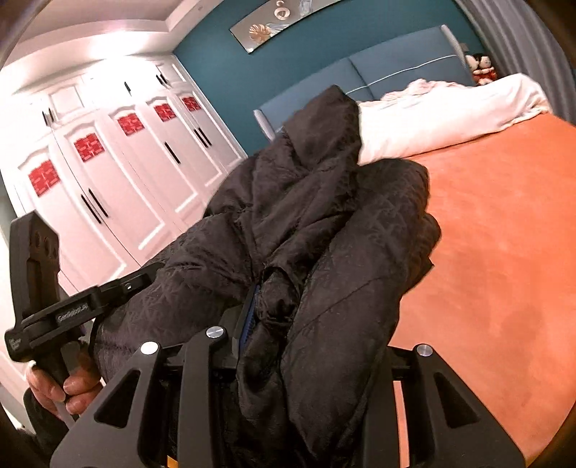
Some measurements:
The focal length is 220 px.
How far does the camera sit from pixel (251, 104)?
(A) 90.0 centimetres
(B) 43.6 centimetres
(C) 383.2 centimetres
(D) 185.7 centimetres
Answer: D
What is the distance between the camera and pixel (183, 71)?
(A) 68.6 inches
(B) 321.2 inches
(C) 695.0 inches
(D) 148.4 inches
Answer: A
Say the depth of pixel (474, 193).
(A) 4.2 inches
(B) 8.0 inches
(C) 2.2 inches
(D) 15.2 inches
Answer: D
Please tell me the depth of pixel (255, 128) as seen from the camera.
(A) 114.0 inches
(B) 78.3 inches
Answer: B
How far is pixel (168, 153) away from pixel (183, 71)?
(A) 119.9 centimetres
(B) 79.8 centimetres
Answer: A
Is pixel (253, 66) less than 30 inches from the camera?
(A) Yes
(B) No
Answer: B
